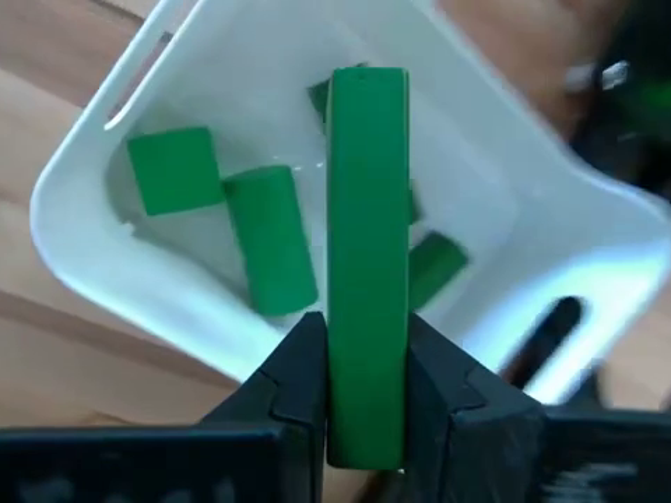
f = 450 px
true length of the green bar block at (371, 90): 0.073 m
the green bar block at (371, 90) measured width: 0.014 m
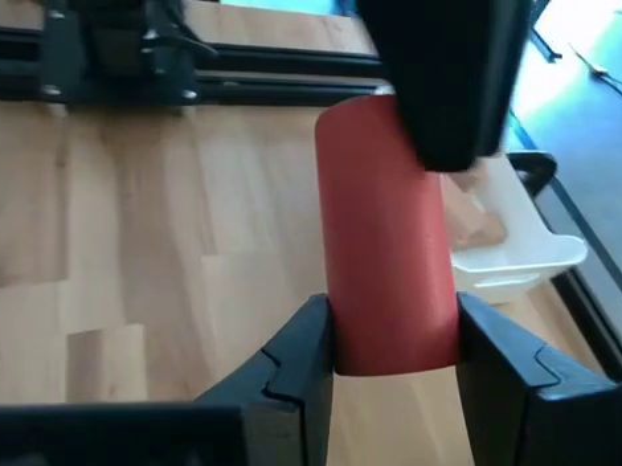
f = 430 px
true length of the red-orange cylinder block: 0.059 m
the red-orange cylinder block measured width: 0.027 m
